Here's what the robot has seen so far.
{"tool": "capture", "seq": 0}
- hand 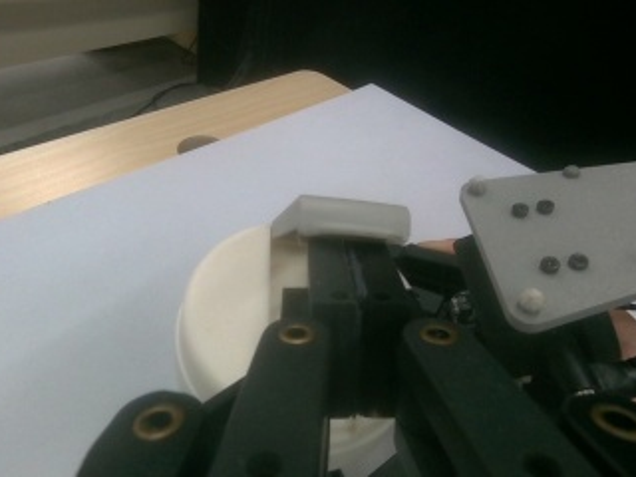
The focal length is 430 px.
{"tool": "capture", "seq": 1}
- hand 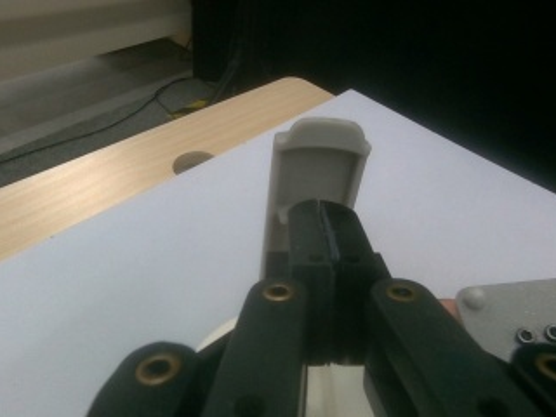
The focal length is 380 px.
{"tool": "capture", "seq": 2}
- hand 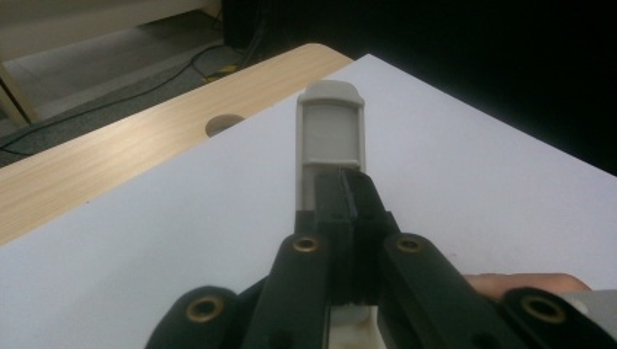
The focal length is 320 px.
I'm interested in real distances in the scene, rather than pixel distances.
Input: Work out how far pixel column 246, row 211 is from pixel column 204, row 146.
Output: Somewhere around 0.087 meters.
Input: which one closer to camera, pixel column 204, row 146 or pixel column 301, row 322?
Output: I'd say pixel column 301, row 322.
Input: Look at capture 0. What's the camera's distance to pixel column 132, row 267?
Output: It's 0.275 meters away.
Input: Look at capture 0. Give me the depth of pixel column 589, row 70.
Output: It's about 0.605 meters away.
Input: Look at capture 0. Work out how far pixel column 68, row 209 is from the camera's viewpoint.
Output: Roughly 0.299 meters from the viewpoint.
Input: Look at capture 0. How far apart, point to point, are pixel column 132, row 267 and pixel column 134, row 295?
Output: I'd say 0.023 meters.
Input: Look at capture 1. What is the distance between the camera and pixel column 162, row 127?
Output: Maybe 0.441 meters.
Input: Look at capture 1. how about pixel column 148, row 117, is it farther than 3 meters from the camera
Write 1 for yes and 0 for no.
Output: 0
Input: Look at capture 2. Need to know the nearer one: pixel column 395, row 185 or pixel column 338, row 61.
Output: Going with pixel column 395, row 185.
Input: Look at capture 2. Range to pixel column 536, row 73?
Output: Pixel column 536, row 73 sits about 0.537 meters away.
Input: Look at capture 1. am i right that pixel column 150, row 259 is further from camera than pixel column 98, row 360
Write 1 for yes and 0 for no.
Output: 1
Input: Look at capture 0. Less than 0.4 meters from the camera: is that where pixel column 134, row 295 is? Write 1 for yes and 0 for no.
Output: 1
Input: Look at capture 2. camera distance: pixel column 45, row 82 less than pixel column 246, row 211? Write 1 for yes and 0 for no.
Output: 0
